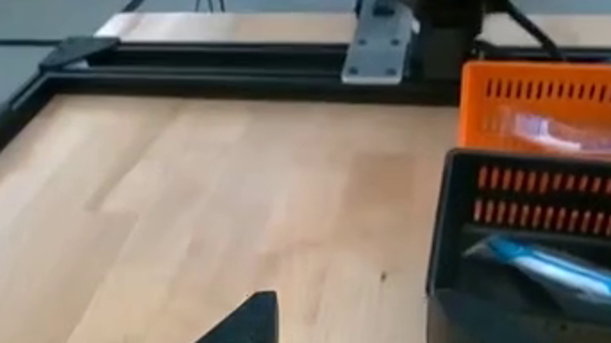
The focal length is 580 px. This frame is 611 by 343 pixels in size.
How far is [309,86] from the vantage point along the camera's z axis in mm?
497

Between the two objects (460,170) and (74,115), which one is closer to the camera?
(460,170)

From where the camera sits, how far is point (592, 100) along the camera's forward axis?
410mm

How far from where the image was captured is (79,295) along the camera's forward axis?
0.35 m

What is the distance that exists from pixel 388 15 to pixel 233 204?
10.23 inches

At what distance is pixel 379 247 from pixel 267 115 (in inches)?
7.05

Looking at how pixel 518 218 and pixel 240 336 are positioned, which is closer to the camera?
pixel 240 336

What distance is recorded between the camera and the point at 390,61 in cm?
49.6

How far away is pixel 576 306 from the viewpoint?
300 mm

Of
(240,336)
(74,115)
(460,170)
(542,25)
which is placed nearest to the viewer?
(240,336)

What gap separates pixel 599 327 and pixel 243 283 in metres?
0.19

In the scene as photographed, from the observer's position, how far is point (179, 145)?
46.8 cm

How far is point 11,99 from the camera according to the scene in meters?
0.51

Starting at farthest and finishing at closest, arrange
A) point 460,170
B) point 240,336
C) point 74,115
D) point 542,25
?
1. point 542,25
2. point 74,115
3. point 460,170
4. point 240,336

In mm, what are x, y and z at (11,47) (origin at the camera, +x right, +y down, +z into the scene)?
(-1365, -574, 2689)

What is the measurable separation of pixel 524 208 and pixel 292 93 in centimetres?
23.0

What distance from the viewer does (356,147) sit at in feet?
1.47

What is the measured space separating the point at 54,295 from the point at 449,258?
9.41 inches

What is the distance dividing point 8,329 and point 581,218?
344 mm

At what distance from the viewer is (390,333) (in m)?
0.31

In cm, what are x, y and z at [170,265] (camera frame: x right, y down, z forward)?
(-8.6, 6.0, 36.4)

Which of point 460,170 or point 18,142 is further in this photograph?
point 18,142

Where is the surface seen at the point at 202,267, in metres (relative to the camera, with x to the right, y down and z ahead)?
(-0.065, 0.061, 0.362)
